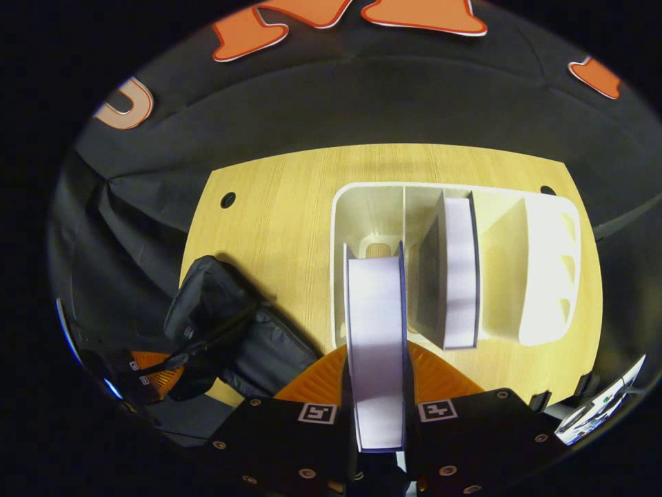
camera to the book located at [376, 345] distance pls
Give it in centimetres. 12.1
Distance of the white bookshelf located at [548, 275] from camera < 9 cm? Return a boolean. False
I want to know how far point [369, 395] is from the camera. Give it in centimetres. 10.8
Point [316, 247] vs point [504, 214], which is nearer the lens? point [504, 214]
Point [354, 384] and the white bookshelf located at [548, 275]: distance (centimetres)? 29.6
what depth is point [302, 203] at
Give it in centimetres. 50.2
